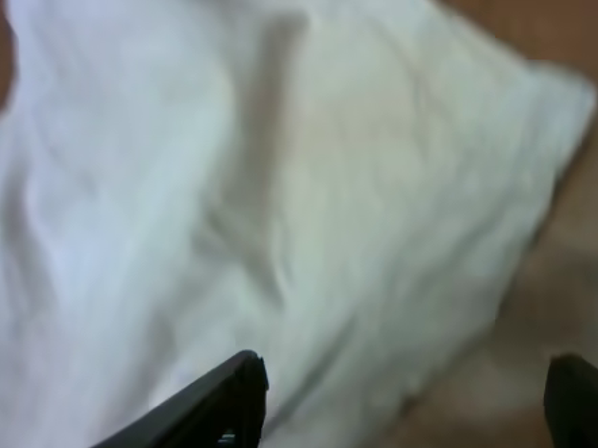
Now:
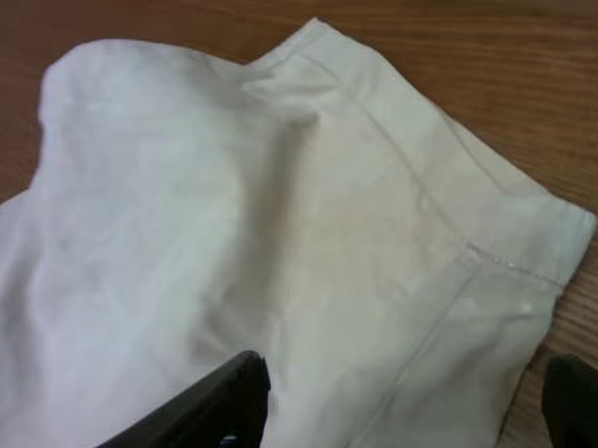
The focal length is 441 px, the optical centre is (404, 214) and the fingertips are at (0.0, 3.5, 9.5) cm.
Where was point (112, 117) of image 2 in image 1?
[89, 17]
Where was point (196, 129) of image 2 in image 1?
[180, 27]
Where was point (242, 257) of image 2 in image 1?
[238, 158]
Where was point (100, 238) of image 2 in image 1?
[91, 145]
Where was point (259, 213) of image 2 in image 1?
[251, 113]
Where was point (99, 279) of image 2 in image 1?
[95, 185]
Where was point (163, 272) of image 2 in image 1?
[158, 175]
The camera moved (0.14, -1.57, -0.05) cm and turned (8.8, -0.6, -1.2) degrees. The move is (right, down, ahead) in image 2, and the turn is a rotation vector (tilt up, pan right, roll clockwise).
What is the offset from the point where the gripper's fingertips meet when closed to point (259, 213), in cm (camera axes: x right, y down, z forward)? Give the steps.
Same point in image 1: (251, 113)
Lens distortion: small
With the camera's turn undone = (251, 113) rotated by (-8.8, 0.6, 1.2) degrees = (261, 180)
Shift in y = 180 - 213 = -33 px
Pixels from centre = 180 - 214 = -34 px
Depth = (focal length × move down - pixels from centre × move ahead) / shift = (441 × (-1.57) - (-34) × (-0.05)) / (-33) = (-692.37 - 1.7) / (-33) = -694.07 / (-33) = 21.0 cm
Right of the camera = (x - centre x) × depth / focal length = (259 - 404) × 21.0 / 441 = -6.9 cm
Down from the camera = (y - centre y) × depth / focal length = (213 - 214) × 21.0 / 441 = 0.0 cm
From the fingertips = (right, down, depth) - fingertips = (-6.9, 0.0, 21.0) - (0.0, 3.5, 9.5) = (-6.9, -3.5, 11.5) cm
Would closing now pinch that exact spot? no
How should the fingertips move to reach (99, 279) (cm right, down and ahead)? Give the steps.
Same point in image 1: (95, 185)
Lens distortion: small
With the camera's turn undone = (95, 185) rotated by (-8.8, 0.6, 1.2) degrees = (102, 246)
Shift in y = 246 - 279 = -33 px
Pixels from centre = 246 - 214 = 32 px
Depth = (focal length × move down - pixels from centre × move ahead) / shift = (441 × (-1.57) - 32 × (-0.05)) / (-33) = (-692.37 - (-1.6)) / (-33) = -690.77 / (-33) = 20.9 cm
Right of the camera ≈ -14.7 cm
Down from the camera ≈ 3.1 cm
From the fingertips = (right, down, depth) - fingertips = (-14.7, 3.1, 20.9) - (0.0, 3.5, 9.5) = (-14.7, -0.4, 11.4) cm
Would closing now pinch that exact spot? no
